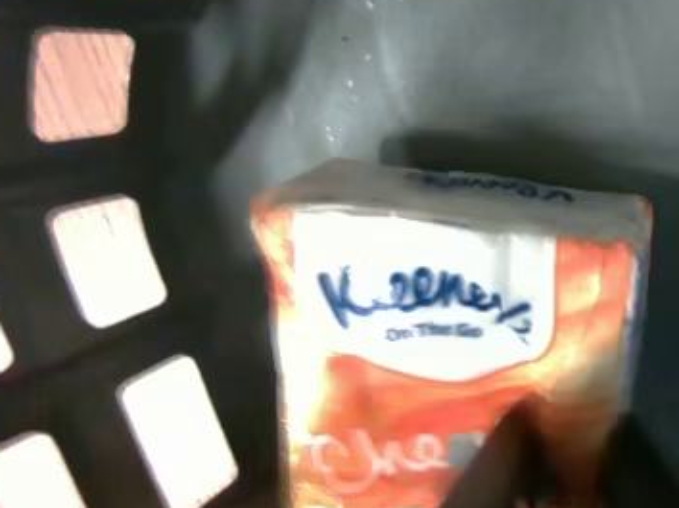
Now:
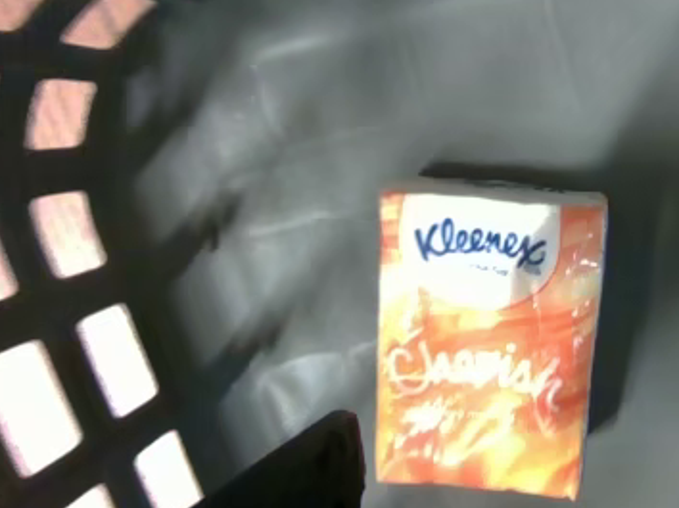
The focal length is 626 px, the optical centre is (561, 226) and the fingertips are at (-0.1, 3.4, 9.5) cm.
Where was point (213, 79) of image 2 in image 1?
[314, 23]
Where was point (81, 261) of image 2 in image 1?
[125, 301]
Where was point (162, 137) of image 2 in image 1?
[247, 113]
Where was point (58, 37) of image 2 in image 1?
out of view
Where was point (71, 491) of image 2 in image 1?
out of view
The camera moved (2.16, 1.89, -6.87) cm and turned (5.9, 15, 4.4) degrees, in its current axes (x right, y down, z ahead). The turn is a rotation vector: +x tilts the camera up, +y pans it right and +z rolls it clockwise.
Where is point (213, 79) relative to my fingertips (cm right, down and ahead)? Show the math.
Match in image 1: (314, 23)
Lens distortion: small
Corrected for the turn = (314, 23) rotated by (-5.9, -15, -4.4) degrees = (93, 95)
Shift in x = 93 - 213 = -120 px
Pixels from centre = 93 - 561 = -468 px
Depth = (focal length · move right - pixels from centre · move ahead) / shift = (626 · 2.16 - (-468) · (-6.87)) / (-120) = (1352.16 - 3215.16) / (-120) = -1863 / (-120) = 15.5 cm
Right of the camera = (x - centre x) · depth / focal length = (213 - 561) · 15.5 / 626 = -8.6 cm
Down from the camera = (y - centre y) · depth / focal length = (79 - 226) · 15.5 / 626 = -3.6 cm
Offset = (right, down, depth) - fingertips = (-8.6, -3.6, 15.5) - (-0.1, 3.4, 9.5) = (-8.5, -7.0, 6.0) cm
Would the fingertips close on that exact spot? no
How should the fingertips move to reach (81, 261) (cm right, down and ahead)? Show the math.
Match in image 1: (125, 301)
Lens distortion: small
Corrected for the turn = (125, 301) rotated by (-5.9, -15, -4.4) degrees = (-185, 449)
Shift in x = -185 - 81 = -266 px
Pixels from centre = -185 - 561 = -746 px
Depth = (focal length · move right - pixels from centre · move ahead) / shift = (626 · 2.16 - (-746) · (-6.87)) / (-266) = (1352.16 - 5125.02) / (-266) = -3772.86 / (-266) = 14.2 cm
Right of the camera ≈ -11.1 cm
Down from the camera ≈ 0.8 cm
Offset = (right, down, depth) - fingertips = (-11.1, 0.8, 14.2) - (-0.1, 3.4, 9.5) = (-11.0, -2.6, 4.7) cm
Would the fingertips close on that exact spot? no
